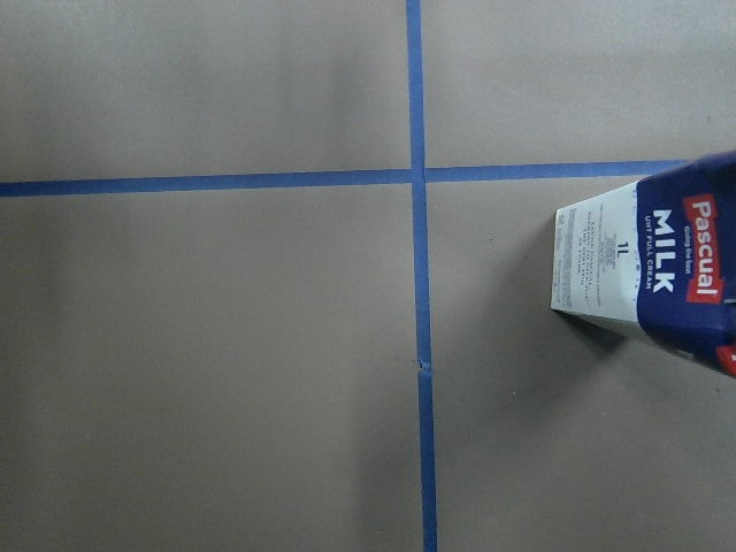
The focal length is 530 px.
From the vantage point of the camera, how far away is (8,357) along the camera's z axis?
37.5 cm

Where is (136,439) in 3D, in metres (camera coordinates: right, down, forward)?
(-0.164, 0.113, 0.376)

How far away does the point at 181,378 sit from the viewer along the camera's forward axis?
1.233ft

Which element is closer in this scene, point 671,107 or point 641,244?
point 641,244

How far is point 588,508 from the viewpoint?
0.378 metres

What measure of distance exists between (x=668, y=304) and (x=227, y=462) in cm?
29.6

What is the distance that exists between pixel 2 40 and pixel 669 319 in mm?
453

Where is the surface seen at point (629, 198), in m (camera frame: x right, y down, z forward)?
(0.133, -0.041, 0.273)

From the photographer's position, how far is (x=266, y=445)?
0.377 m

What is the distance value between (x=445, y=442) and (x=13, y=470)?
1.006 feet

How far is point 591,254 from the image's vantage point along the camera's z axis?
0.312 metres

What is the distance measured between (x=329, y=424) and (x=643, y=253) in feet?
0.753

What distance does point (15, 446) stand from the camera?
0.376 meters

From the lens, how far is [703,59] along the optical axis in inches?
14.69

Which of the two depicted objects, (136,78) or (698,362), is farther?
(136,78)

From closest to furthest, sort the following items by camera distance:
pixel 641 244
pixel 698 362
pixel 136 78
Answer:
pixel 698 362, pixel 641 244, pixel 136 78

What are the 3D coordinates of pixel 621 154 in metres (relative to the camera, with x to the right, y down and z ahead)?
(0.177, -0.087, 0.374)

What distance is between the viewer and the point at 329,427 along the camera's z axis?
0.377 m

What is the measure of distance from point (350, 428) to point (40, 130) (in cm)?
30.1

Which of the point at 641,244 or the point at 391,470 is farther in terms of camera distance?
the point at 391,470

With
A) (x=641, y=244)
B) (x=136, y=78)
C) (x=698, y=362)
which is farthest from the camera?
(x=136, y=78)

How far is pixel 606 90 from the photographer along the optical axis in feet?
1.225

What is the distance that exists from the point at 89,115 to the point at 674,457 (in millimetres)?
477
